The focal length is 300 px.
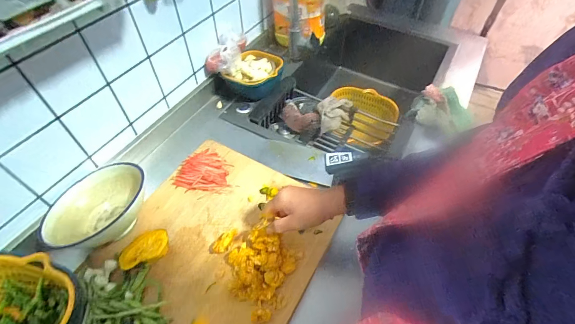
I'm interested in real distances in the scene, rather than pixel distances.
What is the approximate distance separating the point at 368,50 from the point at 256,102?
71.2 centimetres

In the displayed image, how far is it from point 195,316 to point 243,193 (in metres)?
0.231

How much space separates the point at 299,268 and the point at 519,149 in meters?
0.373

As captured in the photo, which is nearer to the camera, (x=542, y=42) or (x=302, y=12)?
(x=302, y=12)

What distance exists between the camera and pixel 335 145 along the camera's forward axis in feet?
2.706

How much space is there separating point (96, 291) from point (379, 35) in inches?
49.66

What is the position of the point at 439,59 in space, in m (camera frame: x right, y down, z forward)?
(0.732, -0.497, 1.469)

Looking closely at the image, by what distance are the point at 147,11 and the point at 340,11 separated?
71.7 centimetres

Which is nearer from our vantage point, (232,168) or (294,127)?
(232,168)

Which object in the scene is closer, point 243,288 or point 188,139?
point 243,288

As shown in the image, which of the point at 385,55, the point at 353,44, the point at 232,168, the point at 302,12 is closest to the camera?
the point at 232,168

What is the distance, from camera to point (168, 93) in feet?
2.352

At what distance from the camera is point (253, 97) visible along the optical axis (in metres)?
0.782

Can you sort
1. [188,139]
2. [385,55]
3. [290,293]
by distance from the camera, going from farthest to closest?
1. [385,55]
2. [188,139]
3. [290,293]

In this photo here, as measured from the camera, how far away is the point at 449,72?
884mm

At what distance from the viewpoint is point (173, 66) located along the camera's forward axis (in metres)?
0.685

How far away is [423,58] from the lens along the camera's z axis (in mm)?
1444

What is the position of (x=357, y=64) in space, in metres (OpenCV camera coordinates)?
(0.294, -0.409, 1.283)

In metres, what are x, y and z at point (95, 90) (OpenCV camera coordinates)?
(-0.339, -0.126, 0.538)

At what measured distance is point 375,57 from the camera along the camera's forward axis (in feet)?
4.364

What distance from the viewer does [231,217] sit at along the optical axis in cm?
57.0

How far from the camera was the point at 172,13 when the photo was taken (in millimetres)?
624

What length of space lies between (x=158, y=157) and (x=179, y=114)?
0.371ft
